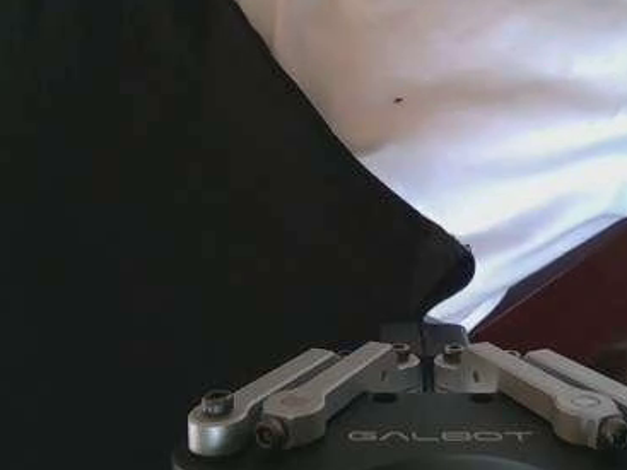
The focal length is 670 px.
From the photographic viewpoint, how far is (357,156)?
0.30 meters

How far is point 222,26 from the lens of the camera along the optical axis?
1.185 feet

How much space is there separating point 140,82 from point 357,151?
14.8 cm

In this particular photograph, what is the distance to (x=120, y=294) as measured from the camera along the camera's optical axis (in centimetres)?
33.2

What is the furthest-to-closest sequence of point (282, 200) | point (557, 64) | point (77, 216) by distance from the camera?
point (77, 216) > point (282, 200) > point (557, 64)

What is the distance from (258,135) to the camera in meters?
0.33

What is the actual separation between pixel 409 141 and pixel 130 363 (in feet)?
0.53

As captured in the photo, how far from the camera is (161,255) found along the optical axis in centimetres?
33.1

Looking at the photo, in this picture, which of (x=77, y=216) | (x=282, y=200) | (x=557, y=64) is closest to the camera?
(x=557, y=64)

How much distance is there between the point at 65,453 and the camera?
313mm

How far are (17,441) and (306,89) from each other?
208 millimetres

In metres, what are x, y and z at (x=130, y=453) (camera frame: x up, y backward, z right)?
(-0.092, -0.301, -0.076)

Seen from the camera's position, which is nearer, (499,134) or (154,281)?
(499,134)

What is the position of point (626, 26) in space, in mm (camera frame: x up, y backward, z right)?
(86, -257, 128)

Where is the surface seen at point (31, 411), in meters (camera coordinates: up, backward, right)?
(-0.080, -0.327, -0.128)

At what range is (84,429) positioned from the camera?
0.31m

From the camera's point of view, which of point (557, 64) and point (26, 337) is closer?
point (557, 64)

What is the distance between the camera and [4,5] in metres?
0.47

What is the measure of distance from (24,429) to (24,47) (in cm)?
23.9

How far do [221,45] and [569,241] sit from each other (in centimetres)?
20.6

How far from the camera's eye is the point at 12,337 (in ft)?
1.14
